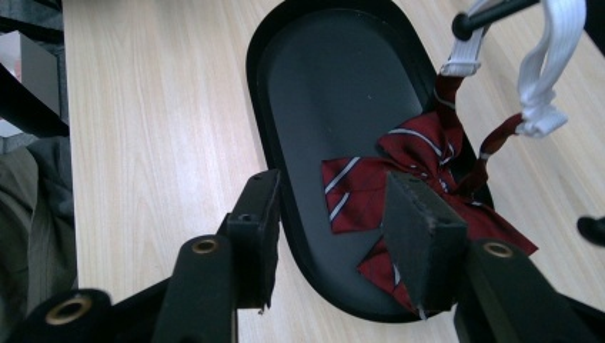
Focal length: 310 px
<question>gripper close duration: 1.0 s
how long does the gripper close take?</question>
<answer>1.0 s</answer>
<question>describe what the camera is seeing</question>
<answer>A gripper is over a light wood surface, with striped fabric attached to white elastic lying partly in a black oval tray.</answer>
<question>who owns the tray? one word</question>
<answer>Unknown</answer>
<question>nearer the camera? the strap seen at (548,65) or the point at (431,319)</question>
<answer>The strap seen at (548,65).</answer>
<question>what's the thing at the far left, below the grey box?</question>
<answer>dark crumpled fabric</answer>
